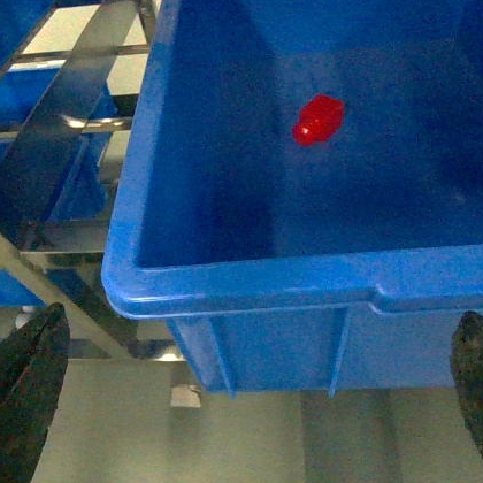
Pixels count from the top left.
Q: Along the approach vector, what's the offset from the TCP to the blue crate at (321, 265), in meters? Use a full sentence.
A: The forward distance from the fingertips along the tool axis to the blue crate at (321, 265) is 0.084 m.
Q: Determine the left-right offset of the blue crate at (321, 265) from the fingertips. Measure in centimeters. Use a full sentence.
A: Lining my fingers up with the blue crate at (321, 265) takes a sideways move of 3.5 cm to the right.
